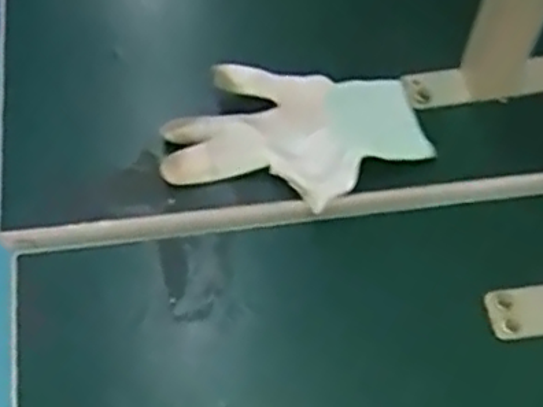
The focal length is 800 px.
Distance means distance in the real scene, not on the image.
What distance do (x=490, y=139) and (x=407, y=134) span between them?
0.052 m

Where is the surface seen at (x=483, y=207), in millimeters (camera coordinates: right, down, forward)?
(133, 3, 511)

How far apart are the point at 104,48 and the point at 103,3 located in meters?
0.120

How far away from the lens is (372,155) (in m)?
0.519

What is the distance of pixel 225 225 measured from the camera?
1.649 feet

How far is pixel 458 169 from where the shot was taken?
0.527 meters

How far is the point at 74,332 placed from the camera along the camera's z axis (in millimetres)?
538

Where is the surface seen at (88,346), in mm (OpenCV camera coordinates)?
(-124, 97, 536)

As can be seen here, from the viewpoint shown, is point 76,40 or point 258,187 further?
point 76,40

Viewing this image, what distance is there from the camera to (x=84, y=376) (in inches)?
21.31

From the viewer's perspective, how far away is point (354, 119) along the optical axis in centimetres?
51.9

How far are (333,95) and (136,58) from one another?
1.090m

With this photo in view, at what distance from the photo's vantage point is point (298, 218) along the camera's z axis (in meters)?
0.508

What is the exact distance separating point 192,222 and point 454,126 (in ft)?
0.603

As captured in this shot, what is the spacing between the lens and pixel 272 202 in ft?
1.666

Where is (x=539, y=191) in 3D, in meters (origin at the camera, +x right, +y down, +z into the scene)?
(0.170, -0.008, 0.516)

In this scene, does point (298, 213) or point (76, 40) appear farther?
point (76, 40)

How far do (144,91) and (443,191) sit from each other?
1.076 meters

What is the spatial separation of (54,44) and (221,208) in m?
1.274

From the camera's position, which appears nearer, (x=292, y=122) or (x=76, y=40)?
(x=292, y=122)

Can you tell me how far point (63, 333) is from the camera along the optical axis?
54.0cm
